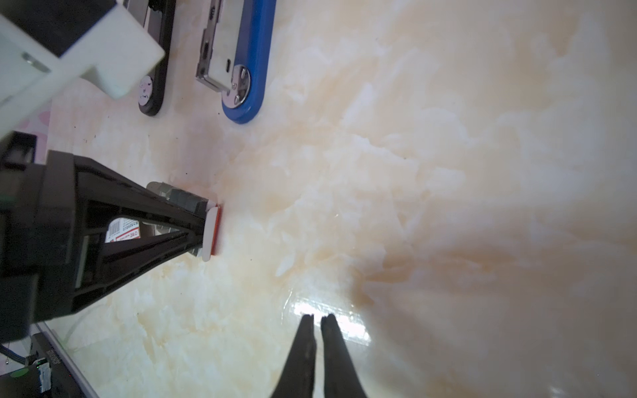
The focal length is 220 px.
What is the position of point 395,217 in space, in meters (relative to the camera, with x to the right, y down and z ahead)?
(0.038, 0.008, 0.107)

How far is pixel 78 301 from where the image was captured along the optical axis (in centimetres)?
11.3

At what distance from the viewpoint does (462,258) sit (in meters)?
0.093

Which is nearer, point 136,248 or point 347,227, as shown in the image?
point 347,227

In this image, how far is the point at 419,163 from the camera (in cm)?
10.4

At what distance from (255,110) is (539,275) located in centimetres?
16.7

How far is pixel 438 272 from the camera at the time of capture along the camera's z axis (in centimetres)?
9.7

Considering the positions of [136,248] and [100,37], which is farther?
[136,248]

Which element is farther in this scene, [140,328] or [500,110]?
[140,328]

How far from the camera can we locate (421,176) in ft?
0.338

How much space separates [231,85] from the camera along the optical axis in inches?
5.75

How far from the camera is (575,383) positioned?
75mm

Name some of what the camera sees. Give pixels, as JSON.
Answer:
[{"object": "staples", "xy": [182, 200]}]

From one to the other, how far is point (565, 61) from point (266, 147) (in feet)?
0.472

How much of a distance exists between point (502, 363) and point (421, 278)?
0.038 metres

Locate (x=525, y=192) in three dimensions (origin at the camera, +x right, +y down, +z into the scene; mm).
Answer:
(79, -3, 85)

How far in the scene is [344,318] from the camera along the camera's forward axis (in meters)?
0.117

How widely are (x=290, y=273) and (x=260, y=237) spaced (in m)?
0.031
